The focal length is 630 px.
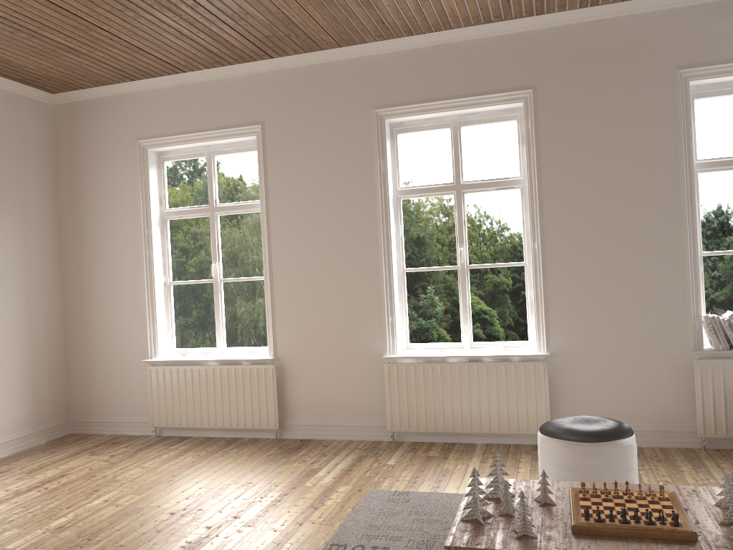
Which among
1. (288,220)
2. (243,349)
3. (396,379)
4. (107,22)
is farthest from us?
(243,349)

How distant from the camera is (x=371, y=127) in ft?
16.3

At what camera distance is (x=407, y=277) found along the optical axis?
5.13 meters

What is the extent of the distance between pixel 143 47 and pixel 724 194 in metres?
4.35

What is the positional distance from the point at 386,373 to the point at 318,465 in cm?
89

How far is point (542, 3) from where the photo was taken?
14.2 feet

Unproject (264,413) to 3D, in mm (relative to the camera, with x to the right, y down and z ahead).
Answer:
(-835, 1135, 5199)

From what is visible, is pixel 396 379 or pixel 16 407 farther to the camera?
pixel 16 407

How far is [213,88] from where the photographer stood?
5368 millimetres

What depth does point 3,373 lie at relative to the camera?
17.0 feet

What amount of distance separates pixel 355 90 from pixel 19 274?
3220 millimetres

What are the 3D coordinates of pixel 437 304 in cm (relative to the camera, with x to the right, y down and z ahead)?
(57, 23, 506)

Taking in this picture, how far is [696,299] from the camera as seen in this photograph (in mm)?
4367

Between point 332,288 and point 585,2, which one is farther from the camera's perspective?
point 332,288

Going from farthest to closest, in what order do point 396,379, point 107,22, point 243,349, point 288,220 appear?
point 243,349, point 288,220, point 396,379, point 107,22

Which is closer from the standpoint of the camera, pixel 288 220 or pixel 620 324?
pixel 620 324

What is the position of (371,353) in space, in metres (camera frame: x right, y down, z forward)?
(0.04, 0.62, 5.01)

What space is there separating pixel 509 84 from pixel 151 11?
253cm

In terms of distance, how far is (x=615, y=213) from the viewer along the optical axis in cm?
448

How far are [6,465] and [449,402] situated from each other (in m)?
3.42

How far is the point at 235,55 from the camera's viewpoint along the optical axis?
197 inches

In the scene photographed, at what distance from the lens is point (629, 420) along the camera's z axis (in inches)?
176

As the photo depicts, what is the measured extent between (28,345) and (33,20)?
2.70 metres
